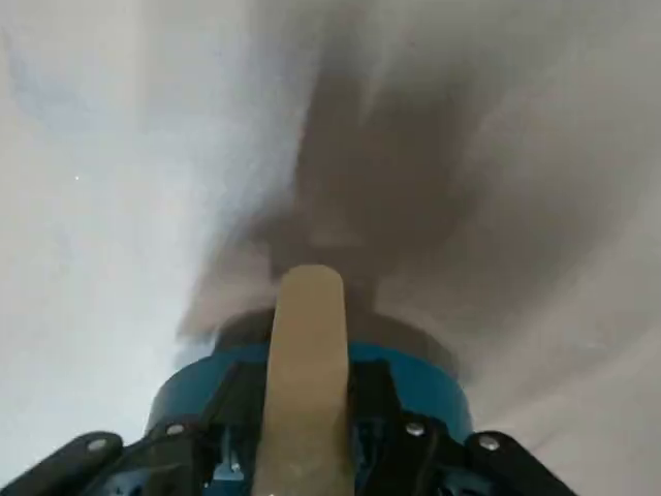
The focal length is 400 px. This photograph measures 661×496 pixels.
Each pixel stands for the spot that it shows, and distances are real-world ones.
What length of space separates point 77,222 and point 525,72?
0.716ft

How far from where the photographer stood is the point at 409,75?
153 mm

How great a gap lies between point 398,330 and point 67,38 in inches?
8.68

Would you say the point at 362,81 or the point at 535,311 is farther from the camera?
the point at 535,311

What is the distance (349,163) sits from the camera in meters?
0.179

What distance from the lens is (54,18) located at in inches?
5.59

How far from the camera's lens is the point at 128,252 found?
218mm

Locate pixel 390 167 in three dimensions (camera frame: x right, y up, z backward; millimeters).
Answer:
(26, 38, -179)

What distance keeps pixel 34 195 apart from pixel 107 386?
185 mm

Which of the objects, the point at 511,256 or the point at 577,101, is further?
the point at 511,256

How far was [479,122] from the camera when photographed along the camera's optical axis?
0.538ft

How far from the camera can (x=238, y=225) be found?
20.3cm

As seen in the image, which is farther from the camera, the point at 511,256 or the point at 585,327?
the point at 585,327

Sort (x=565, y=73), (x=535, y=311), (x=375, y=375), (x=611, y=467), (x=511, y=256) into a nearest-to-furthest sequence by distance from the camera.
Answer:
(x=375, y=375) < (x=565, y=73) < (x=511, y=256) < (x=535, y=311) < (x=611, y=467)

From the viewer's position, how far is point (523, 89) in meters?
0.155

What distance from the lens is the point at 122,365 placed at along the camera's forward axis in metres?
0.293

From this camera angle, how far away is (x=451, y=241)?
8.15 inches

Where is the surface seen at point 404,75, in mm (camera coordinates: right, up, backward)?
(27, 68, -153)

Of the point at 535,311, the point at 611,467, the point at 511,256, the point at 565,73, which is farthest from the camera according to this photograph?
the point at 611,467

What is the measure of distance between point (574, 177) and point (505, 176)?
0.031 m

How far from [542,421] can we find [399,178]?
278mm

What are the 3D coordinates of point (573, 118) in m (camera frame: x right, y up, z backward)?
(0.098, 0.055, -0.162)
